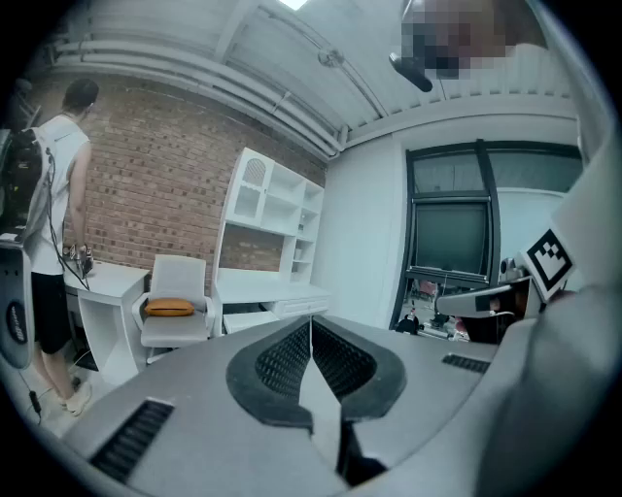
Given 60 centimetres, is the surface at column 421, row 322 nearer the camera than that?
Nope
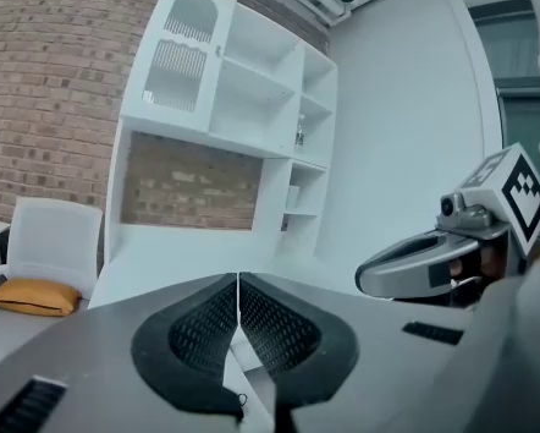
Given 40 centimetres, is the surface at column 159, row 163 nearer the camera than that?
Nope
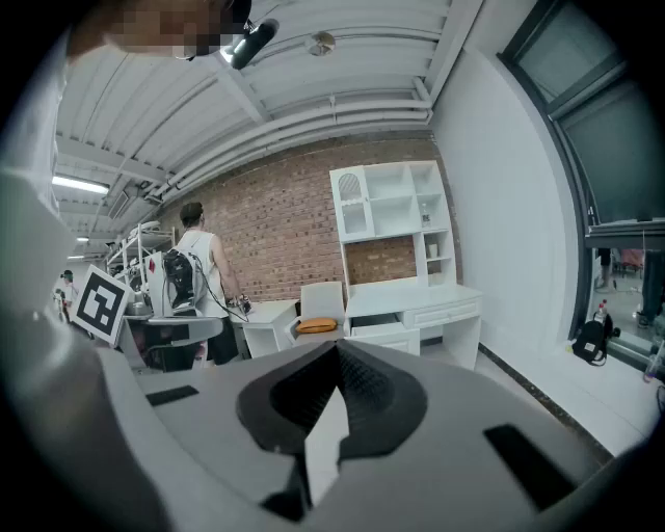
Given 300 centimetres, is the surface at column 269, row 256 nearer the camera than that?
Yep
